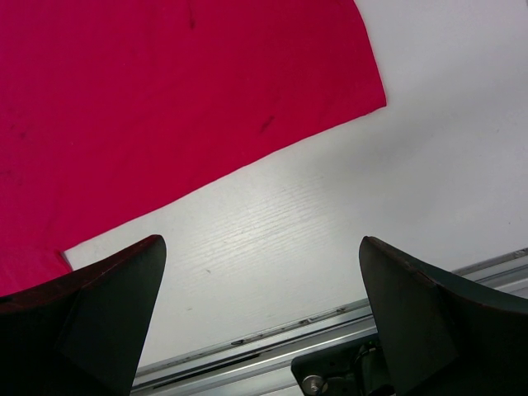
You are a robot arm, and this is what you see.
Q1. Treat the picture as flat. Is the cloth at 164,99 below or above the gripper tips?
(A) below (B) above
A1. B

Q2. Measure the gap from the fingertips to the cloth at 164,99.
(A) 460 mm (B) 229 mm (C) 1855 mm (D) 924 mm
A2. B

